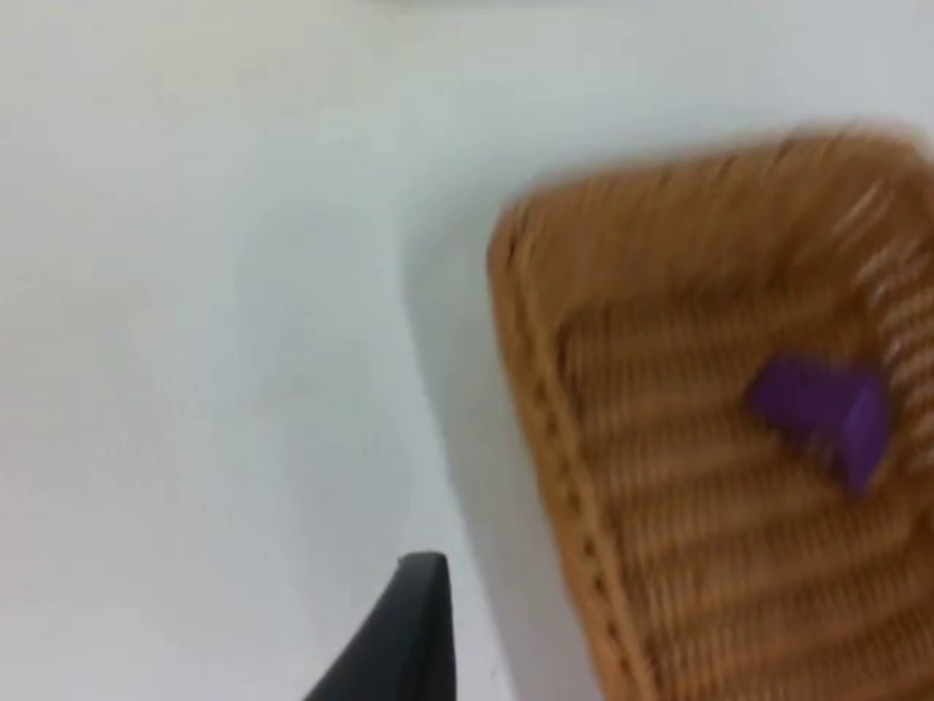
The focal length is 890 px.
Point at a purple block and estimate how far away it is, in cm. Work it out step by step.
Position in the image: (815, 400)
Edge pixels: (772, 359), (885, 448)
Size in the image = sqrt((885 - 772)^2 + (448 - 359)^2) = 144 px
Actual size: about 5.7 cm
Depth = focal length * actual size / size in the image = 890 * 5.7 / 144 = 35.2 cm
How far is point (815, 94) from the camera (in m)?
0.440
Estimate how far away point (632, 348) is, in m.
0.372
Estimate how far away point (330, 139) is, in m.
0.375
